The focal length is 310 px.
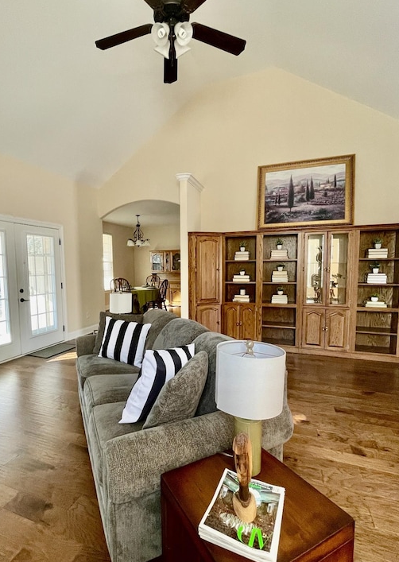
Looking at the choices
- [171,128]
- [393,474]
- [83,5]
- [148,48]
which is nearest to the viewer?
[393,474]

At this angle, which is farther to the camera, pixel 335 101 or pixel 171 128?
pixel 171 128

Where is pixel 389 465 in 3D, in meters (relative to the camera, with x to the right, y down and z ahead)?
(1.32, 1.28, 2.14)

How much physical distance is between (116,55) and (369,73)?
3.11 metres

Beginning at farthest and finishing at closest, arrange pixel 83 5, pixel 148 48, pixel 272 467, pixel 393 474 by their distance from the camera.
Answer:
1. pixel 148 48
2. pixel 83 5
3. pixel 393 474
4. pixel 272 467

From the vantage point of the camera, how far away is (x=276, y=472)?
47.4 inches

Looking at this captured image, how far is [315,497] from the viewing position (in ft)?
3.51

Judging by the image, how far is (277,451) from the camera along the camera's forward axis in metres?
1.68

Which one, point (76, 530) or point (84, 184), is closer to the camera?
point (76, 530)

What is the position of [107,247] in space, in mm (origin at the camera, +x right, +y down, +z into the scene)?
(-2652, -941, 8813)

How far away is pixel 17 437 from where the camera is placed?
241 cm

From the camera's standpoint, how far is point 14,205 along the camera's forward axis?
14.8 ft

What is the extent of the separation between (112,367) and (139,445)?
4.74 ft

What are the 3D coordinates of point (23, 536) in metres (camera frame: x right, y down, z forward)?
(-0.92, 1.33, 1.52)

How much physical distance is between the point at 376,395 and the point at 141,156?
5.38 meters

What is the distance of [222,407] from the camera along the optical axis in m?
1.20

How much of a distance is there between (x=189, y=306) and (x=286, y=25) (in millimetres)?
3837

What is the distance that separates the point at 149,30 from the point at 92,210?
395 centimetres

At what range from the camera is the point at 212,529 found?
90 centimetres

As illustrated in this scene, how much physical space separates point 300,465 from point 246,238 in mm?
3922

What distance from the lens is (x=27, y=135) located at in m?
4.25

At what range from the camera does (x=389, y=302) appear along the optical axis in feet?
15.6

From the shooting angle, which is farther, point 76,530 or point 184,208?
point 184,208
